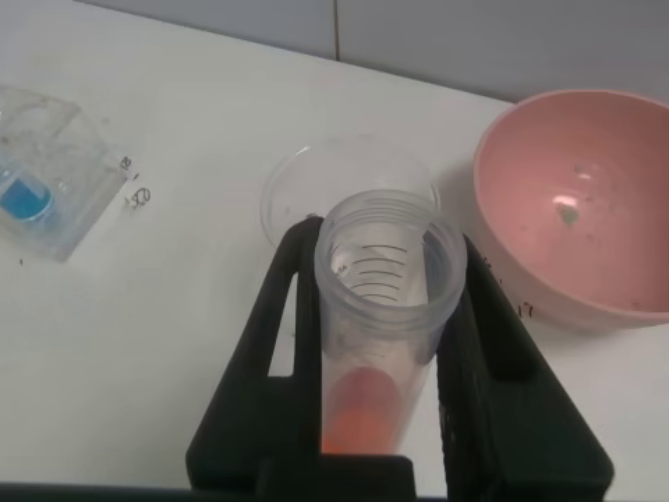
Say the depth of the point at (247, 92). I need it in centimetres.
Around 39.3 centimetres.

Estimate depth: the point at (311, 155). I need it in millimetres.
Looks like 354 millimetres.

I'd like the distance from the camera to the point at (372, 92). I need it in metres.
Close to 0.385 metres.

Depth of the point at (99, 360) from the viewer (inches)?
It's about 11.0 inches away.

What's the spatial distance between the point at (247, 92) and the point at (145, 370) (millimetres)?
Around 244 millimetres.

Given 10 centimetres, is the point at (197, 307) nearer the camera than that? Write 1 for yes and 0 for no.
0

